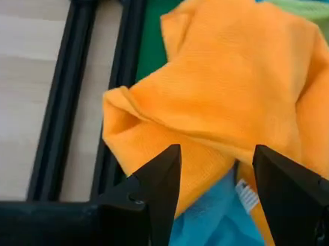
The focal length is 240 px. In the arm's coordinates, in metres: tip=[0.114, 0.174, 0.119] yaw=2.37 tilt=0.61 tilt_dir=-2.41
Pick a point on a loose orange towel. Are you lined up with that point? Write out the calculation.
Loose orange towel: at (231, 89)
Spot straight below the gripper: (199, 163)
Error right in the picture ≈ 0.018 m
Error up in the picture ≈ 0.046 m
Picture right, in the arm's axes = (cos(yaw), sin(yaw)) = (cos(2.37), sin(2.37)) = (-0.717, 0.697)
Picture up, in the arm's axes = (-sin(yaw), cos(yaw)) = (-0.697, -0.717)
Move = error right · picture right + error up · picture up = 0.018 · (-0.717, 0.697) + 0.046 · (-0.697, -0.717) = (-0.045, -0.020) m
Goal = tip + move = (0.114, 0.174) + (-0.045, -0.020) = (0.069, 0.154) m
Distance to move = √((-0.045)² + (-0.020)²) = 0.049 m
Lined up (within 0.02 m)? 0.049 ≥ 0.02, so no
